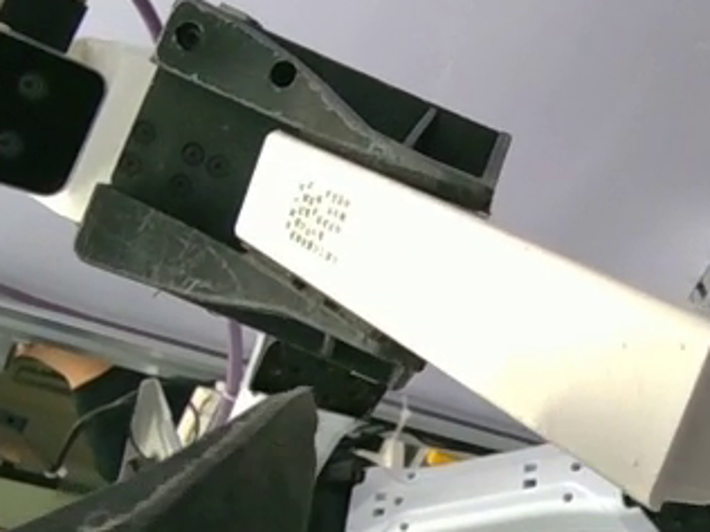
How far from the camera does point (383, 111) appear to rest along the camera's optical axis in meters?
0.28

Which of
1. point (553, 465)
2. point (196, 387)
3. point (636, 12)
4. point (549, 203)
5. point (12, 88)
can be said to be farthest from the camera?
point (196, 387)

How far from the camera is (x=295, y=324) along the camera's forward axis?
271 mm

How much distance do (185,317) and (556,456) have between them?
41.7 centimetres

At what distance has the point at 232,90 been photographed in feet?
0.91

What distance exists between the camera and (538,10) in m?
0.71

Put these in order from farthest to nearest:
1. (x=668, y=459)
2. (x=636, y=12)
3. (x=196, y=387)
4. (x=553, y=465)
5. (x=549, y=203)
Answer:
(x=196, y=387), (x=549, y=203), (x=636, y=12), (x=553, y=465), (x=668, y=459)

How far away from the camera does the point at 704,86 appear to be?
728mm

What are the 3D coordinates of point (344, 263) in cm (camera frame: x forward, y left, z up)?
(21.5, 0.1, 0.0)

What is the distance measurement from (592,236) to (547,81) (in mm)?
147

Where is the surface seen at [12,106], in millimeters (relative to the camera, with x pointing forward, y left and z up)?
(302, 93, 44)

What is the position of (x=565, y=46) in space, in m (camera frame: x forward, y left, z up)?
(0.721, -0.158, 0.166)

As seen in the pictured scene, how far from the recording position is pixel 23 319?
2.800 feet

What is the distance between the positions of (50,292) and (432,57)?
14.97 inches

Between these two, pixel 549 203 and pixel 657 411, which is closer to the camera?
pixel 657 411

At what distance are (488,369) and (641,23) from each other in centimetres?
60.1

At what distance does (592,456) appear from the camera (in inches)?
5.97

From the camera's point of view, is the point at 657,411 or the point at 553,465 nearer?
the point at 657,411

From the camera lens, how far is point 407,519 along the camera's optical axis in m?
0.58

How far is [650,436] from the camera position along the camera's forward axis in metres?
0.14

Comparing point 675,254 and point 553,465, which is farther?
point 675,254

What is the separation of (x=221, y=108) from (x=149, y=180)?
29 mm

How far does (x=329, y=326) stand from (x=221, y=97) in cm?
8.8
